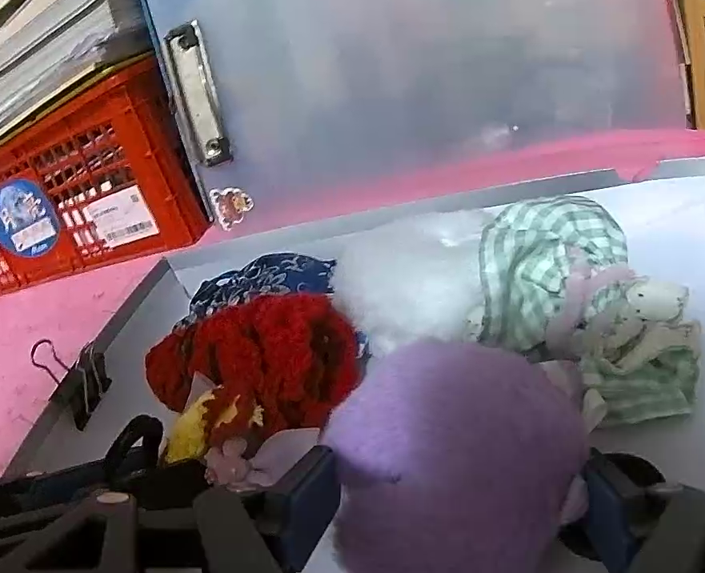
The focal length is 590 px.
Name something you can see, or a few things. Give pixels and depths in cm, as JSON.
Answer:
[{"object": "purple plush ball", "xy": [461, 472], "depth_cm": 11.7}, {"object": "green checked cloth", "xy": [558, 254], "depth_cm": 18.5}]

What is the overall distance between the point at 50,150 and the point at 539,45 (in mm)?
386

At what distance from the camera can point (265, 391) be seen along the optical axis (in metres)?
0.20

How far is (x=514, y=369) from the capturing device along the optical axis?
133 millimetres

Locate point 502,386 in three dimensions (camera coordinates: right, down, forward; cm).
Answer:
(3.3, 2.2, 12.8)

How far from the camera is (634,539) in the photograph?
8.8 cm

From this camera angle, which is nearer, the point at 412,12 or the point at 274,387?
the point at 274,387

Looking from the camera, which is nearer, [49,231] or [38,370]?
[38,370]

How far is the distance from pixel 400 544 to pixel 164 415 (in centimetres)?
17.4

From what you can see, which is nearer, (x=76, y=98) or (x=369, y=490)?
(x=369, y=490)

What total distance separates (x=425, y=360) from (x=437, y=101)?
0.26m

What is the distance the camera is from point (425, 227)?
0.25 meters

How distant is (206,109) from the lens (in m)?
0.38

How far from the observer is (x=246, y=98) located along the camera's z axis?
0.38m

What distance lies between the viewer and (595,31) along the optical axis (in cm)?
31.2

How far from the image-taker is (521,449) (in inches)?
4.65

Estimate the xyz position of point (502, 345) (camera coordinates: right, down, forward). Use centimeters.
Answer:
(4.9, 1.9, 19.0)

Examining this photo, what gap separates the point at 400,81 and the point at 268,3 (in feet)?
0.33
